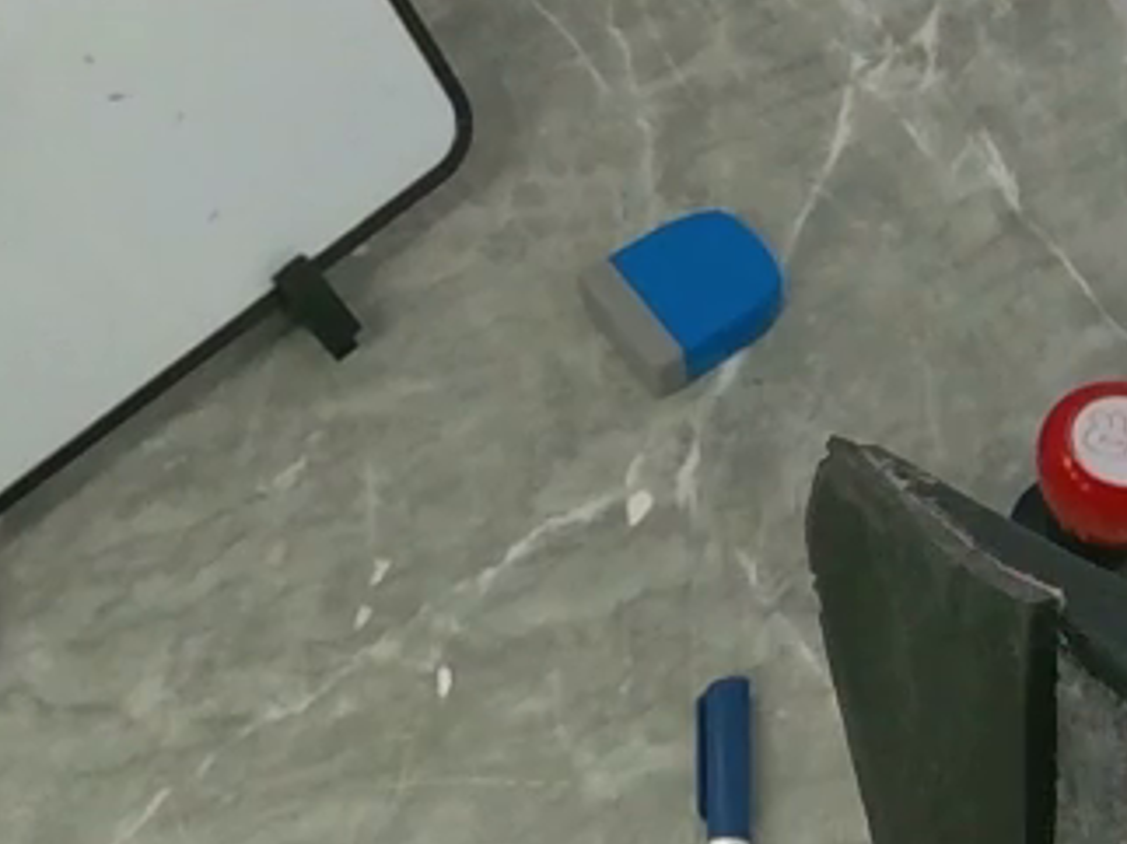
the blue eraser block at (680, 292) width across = 5.6 centimetres.
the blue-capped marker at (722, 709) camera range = 39.7 centimetres.
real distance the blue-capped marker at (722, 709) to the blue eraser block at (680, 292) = 12.3 centimetres.
